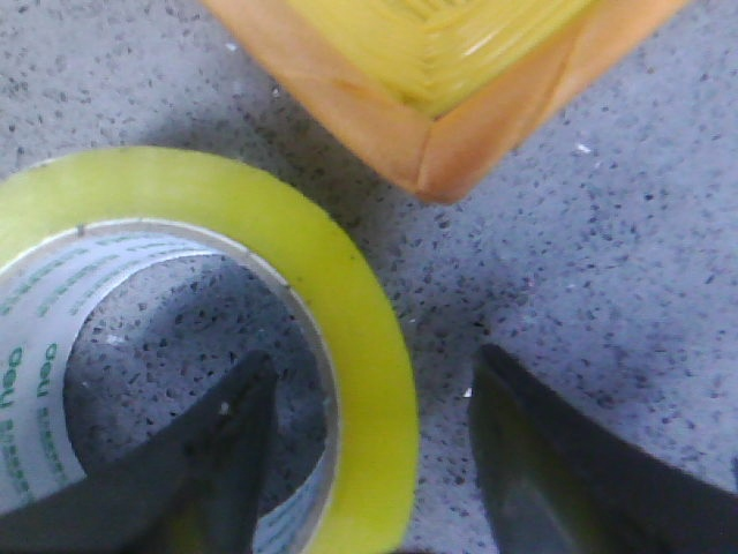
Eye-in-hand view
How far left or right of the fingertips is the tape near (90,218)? Should be 0.054 meters to the left.
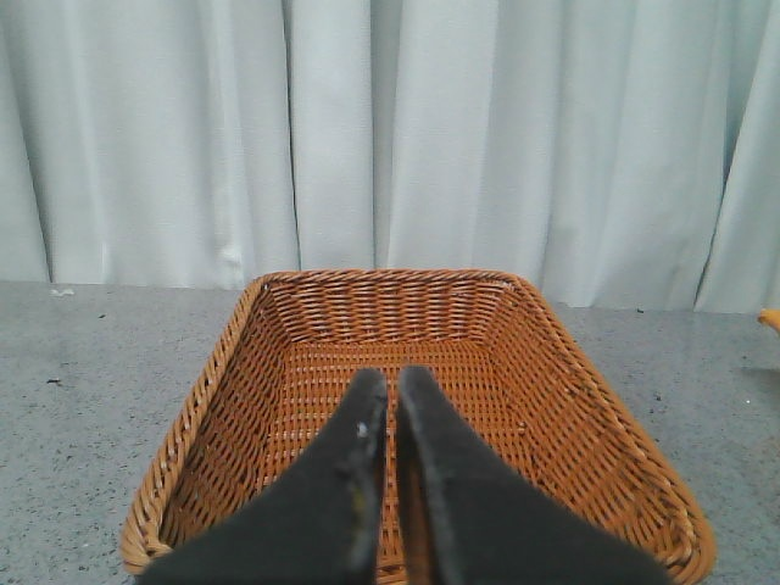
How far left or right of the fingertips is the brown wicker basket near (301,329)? Should be 0.072 meters to the left.
